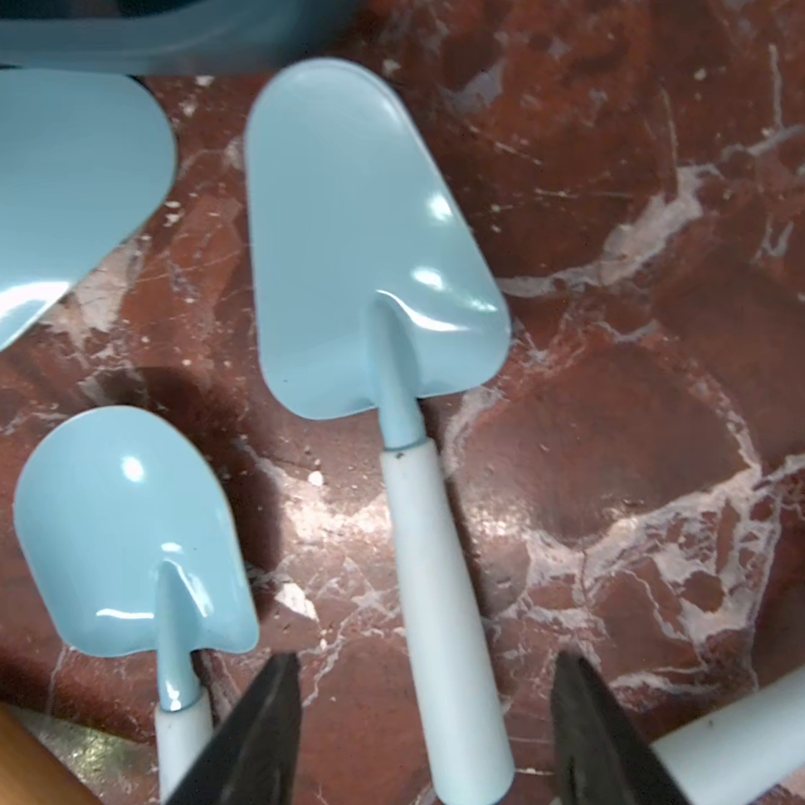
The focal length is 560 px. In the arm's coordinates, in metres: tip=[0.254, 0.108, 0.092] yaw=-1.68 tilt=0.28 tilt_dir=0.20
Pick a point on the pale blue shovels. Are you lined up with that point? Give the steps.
Pale blue shovels: pixel (378, 244)
Where the gripper would land: (451, 482)
Error right in the picture ≈ -0.022 m
Error up in the picture ≈ 0.066 m
Picture right, in the arm's axes = (cos(yaw), sin(yaw)) = (cos(-1.68), sin(-1.68)) = (-0.109, -0.994)
Picture up, in the arm's axes = (-sin(yaw), cos(yaw)) = (0.994, -0.109)
Move = error right · picture right + error up · picture up = -0.022 · (-0.109, -0.994) + 0.066 · (0.994, -0.109) = (0.068, 0.015) m
Goal = tip + move = (0.254, 0.108) + (0.068, 0.015) = (0.322, 0.123) m
Length of the move = √(0.068² + 0.015²) = 0.070 m
Lined up (within 0.02 m)? 0.070 ≥ 0.02, so no
